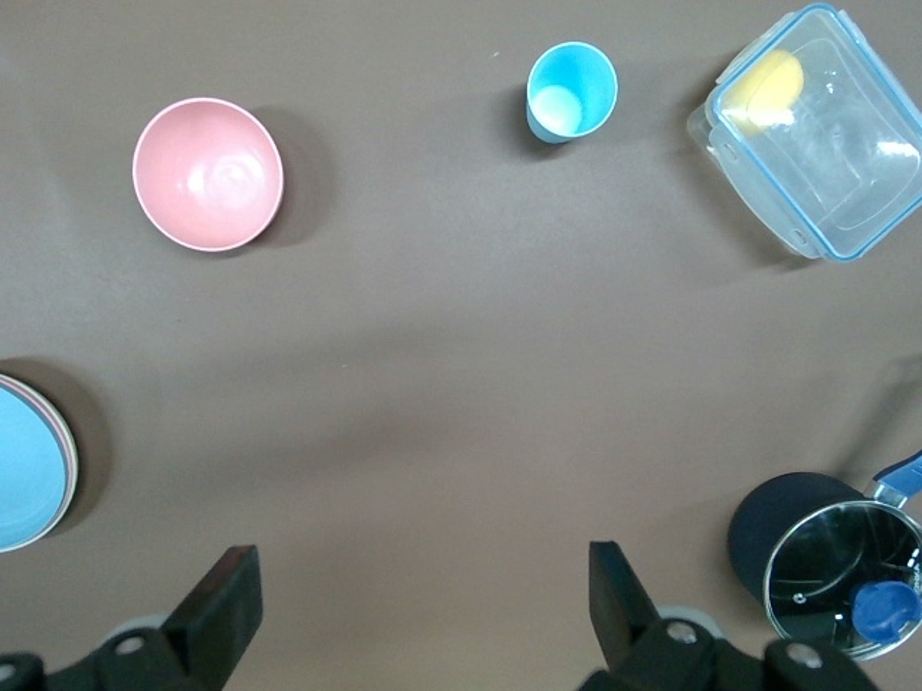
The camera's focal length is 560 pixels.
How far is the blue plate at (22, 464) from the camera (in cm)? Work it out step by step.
Physical size ≈ 15.7 cm
Edge pixels: (39, 393), (39, 539)
Size in pixels = 539 - 393 = 146 px
Depth = focal length × physical size / size in pixels = 560 × 15.7 / 146 = 60.2 cm
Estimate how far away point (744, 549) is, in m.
0.59
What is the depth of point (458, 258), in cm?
57.1
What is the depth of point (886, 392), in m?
0.60
